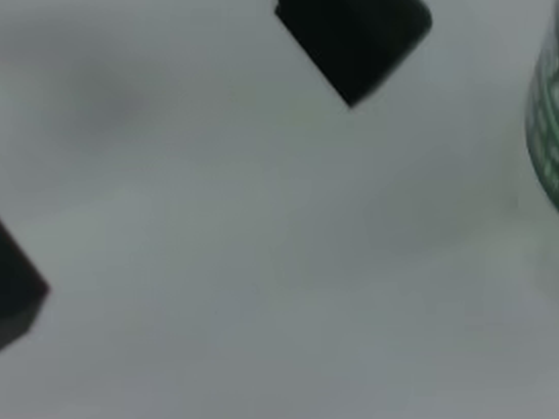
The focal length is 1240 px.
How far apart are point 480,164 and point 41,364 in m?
0.093

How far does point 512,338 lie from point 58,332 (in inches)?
3.37

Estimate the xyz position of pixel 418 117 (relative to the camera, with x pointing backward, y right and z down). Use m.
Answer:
(-0.250, 0.028, -0.019)

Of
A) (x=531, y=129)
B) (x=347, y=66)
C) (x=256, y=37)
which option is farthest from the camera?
(x=256, y=37)

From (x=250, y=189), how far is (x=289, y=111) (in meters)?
0.019

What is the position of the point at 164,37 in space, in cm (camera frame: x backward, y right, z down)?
(-26.0, -2.4, -3.6)

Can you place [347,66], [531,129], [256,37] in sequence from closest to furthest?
[347,66] < [531,129] < [256,37]

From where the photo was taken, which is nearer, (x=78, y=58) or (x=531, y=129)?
(x=531, y=129)

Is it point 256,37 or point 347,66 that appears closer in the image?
point 347,66

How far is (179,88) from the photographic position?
0.838 feet

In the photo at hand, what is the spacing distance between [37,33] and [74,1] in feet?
0.036

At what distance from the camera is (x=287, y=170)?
0.247 metres

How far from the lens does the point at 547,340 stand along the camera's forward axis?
23.2 centimetres

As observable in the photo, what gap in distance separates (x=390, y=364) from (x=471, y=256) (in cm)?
2.7

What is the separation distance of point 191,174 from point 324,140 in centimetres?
2.8

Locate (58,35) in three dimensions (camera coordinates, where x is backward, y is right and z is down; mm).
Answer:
(-262, -47, -37)

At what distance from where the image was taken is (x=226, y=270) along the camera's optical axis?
0.240 meters

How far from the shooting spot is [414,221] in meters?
0.242

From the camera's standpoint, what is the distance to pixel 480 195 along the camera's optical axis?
0.799 ft

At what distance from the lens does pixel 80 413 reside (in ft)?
0.758

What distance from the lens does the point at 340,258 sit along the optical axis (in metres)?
0.240

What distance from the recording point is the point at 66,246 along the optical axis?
0.799ft

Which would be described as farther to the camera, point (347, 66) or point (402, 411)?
point (402, 411)
